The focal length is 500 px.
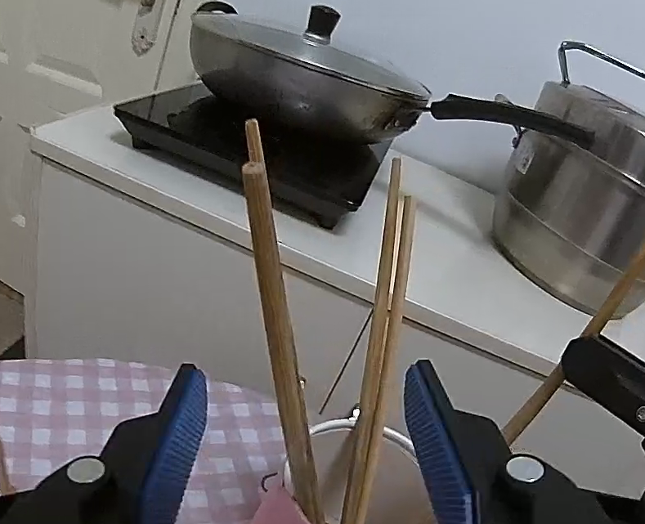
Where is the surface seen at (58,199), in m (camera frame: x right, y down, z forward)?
(-0.281, -0.066, 0.485)

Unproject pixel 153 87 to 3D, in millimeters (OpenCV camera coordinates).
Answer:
(-335, -346, 925)

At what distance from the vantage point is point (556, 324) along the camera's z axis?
50.9 centimetres

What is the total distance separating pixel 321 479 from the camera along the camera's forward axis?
0.244m

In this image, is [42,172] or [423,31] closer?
[42,172]

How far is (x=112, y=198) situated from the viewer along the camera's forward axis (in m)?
0.469

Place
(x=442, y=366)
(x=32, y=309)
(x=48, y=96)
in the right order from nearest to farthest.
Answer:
(x=442, y=366)
(x=32, y=309)
(x=48, y=96)

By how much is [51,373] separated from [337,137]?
0.394m

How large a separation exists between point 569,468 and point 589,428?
0.060m

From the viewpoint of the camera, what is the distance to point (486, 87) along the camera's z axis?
2.619ft

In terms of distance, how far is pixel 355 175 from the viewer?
0.553 meters

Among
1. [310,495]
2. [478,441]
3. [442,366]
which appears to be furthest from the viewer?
[442,366]

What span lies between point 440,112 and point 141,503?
511 mm

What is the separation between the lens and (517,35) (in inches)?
29.41

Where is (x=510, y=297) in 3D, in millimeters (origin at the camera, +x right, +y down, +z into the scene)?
(203, 39, 521)

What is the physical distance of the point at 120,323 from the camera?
0.532m

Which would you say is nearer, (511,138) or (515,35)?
(515,35)

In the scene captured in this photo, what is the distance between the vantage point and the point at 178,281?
49.0cm

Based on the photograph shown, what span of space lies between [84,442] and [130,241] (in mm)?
248

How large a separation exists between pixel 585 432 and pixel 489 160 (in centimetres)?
53.6

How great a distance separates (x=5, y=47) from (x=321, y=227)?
3.306 feet

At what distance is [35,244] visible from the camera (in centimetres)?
52.0

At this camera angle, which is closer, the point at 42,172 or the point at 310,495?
the point at 310,495
